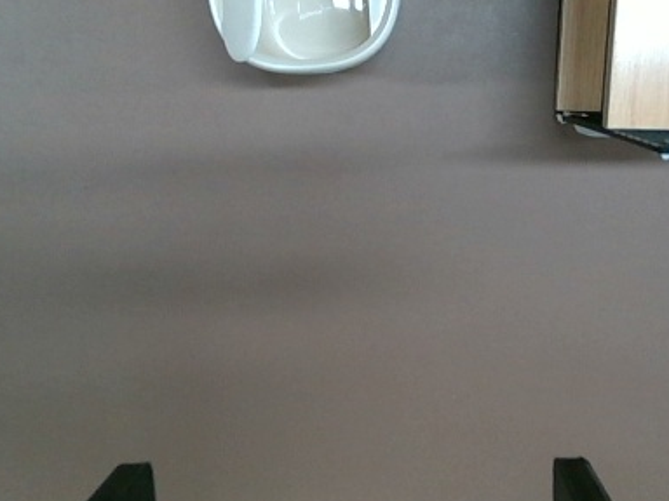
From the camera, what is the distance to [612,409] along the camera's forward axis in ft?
2.159

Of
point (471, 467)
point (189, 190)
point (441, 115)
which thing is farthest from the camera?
point (471, 467)

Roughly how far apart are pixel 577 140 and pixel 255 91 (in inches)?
11.64

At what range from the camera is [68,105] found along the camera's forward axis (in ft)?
2.062

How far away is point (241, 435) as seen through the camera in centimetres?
70.3

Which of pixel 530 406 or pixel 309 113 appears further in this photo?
pixel 530 406

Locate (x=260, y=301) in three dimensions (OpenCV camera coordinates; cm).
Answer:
(-7.0, 4.9, 66.2)

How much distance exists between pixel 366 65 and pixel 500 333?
0.286 meters

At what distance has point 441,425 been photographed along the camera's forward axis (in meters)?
0.680

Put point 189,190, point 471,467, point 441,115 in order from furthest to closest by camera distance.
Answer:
point 471,467, point 189,190, point 441,115

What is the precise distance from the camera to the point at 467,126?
1.960 ft

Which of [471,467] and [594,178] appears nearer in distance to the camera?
[594,178]

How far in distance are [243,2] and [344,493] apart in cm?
50.0

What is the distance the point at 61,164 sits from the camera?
644 millimetres

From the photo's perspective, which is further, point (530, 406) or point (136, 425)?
point (136, 425)

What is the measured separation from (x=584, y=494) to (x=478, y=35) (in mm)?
522

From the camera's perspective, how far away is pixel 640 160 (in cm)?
59.0

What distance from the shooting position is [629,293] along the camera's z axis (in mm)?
624

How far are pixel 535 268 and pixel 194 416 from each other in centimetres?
37.2

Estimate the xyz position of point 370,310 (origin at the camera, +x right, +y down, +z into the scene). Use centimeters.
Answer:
(3.6, 5.8, 65.4)

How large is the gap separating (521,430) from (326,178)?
32.2 centimetres

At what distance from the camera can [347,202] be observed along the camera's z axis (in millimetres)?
627

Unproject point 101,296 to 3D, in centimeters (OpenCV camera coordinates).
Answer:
(-22.3, 4.4, 67.6)
